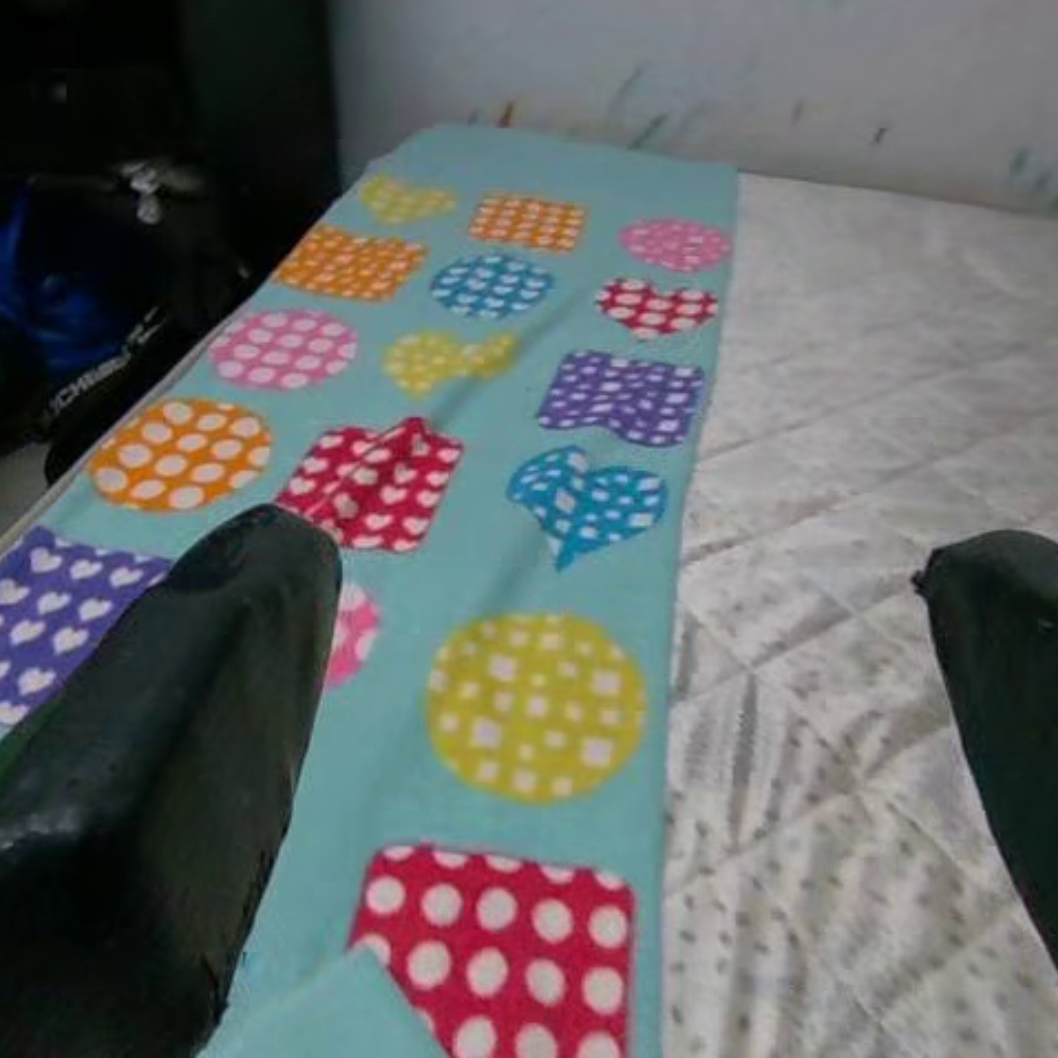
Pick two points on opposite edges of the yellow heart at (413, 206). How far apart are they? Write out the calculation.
Physical span ≈ 10.7 cm
Edge pixels: (360, 193), (444, 214)
Span in the image = √((444 − 360)² + (214 − 193)²) = 87 px
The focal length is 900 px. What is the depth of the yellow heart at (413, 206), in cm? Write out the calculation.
Depth = focal length × physical span / span in the image = 900 × 10.7 / 87 = 110.7 cm
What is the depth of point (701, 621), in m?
0.60
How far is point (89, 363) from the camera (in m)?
1.34
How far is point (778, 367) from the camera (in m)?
0.87
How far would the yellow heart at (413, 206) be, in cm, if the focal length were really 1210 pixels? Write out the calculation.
Depth = focal length × physical span / span in the image = 1210 × 10.7 / 87 = 148.8 cm
